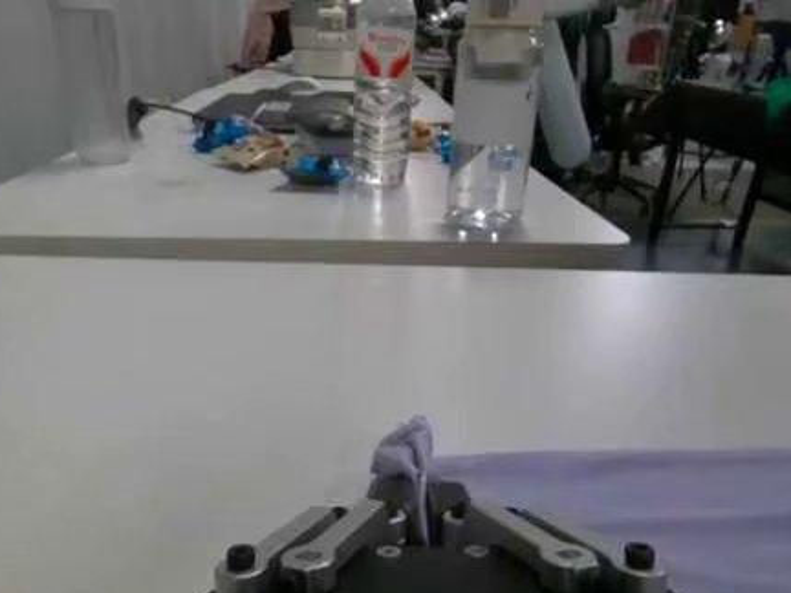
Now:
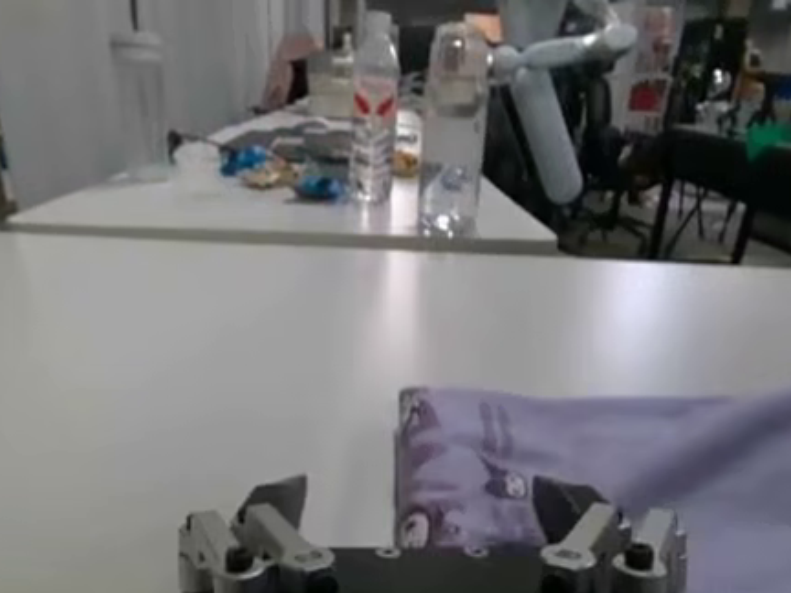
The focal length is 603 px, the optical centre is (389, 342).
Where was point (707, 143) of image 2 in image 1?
[722, 100]
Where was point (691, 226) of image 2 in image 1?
[694, 187]
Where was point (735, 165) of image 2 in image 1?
[752, 124]
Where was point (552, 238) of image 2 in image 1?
[624, 240]
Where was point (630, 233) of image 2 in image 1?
[631, 195]
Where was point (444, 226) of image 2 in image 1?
[483, 224]
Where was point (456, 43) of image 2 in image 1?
out of view
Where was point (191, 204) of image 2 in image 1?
[156, 195]
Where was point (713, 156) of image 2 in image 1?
[730, 115]
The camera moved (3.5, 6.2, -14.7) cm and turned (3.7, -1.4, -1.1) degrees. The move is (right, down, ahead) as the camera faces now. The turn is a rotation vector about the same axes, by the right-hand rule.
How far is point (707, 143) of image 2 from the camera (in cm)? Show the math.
Match in image 1: (722, 100)
Lens distortion: small
With the camera's turn undone = (722, 100) rotated by (-3.7, 1.4, 1.1) degrees = (738, 148)
Disparity in x = 738 - 707 = 31 px
Pixels from centre = 738 - 389 = 349 px
Depth = (focal length * move right - pixels from centre * move ahead) / disparity = (603 * 3.5 - 349 * (-14.7)) / 31 = (2110.5 - (-5130.3)) / 31 = 7240.8 / 31 = 233.6 cm
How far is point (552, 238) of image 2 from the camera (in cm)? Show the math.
Match in image 1: (624, 240)
Lens distortion: small
With the camera's turn undone = (624, 240) rotated by (-3.7, 1.4, 1.1) degrees = (641, 284)
Disparity in x = 641 - 552 = 89 px
Pixels from centre = 641 - 389 = 252 px
Depth = (focal length * move right - pixels from centre * move ahead) / disparity = (603 * 3.5 - 252 * (-14.7)) / 89 = (2110.5 - (-3704.4)) / 89 = 5814.9 / 89 = 65.3 cm
